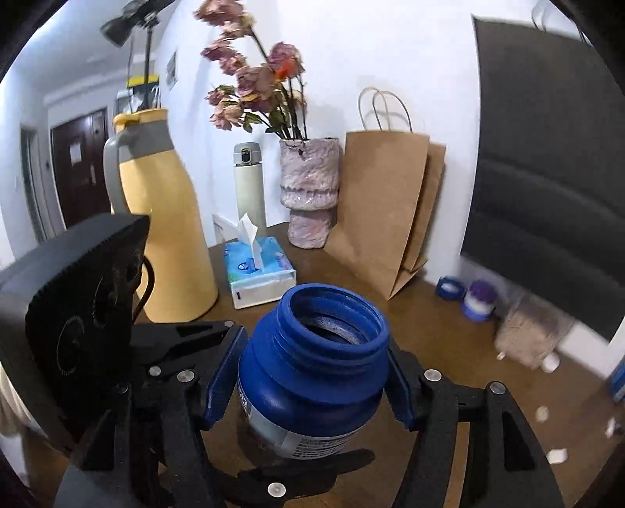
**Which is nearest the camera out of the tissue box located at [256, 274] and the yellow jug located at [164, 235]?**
The yellow jug

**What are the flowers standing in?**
A tall, rough-textured pinkish-grey vase.

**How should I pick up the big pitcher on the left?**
Hold its grey handle and keep it upright.

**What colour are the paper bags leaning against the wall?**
The paper bags are brown.

